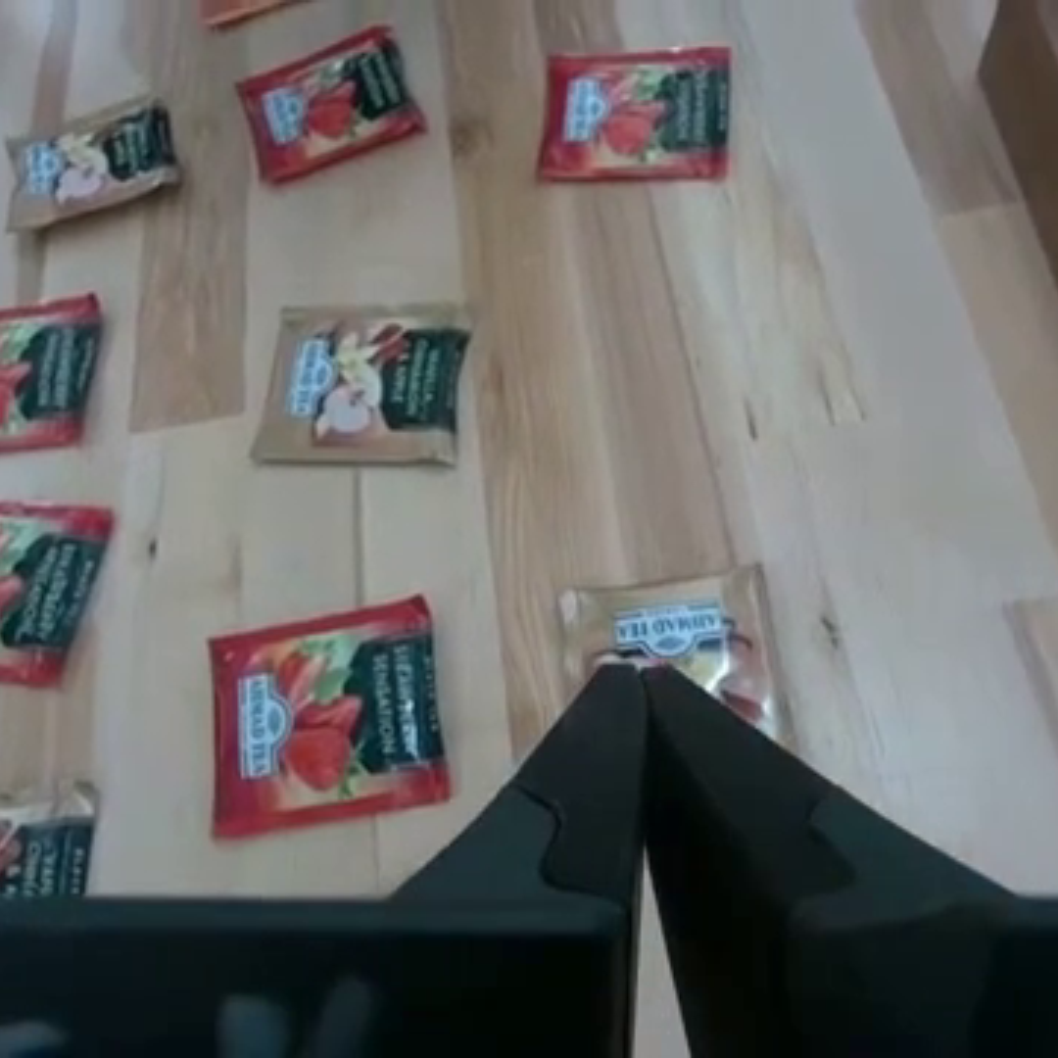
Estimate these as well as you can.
The real width of the beige packet near 371,357 is roughly 7.1 cm.
Measured from the camera, the beige packet near 371,357 is 35.2 cm away.
The span of the red tea sachet near 330,747 from edge to edge is 7.1 cm.
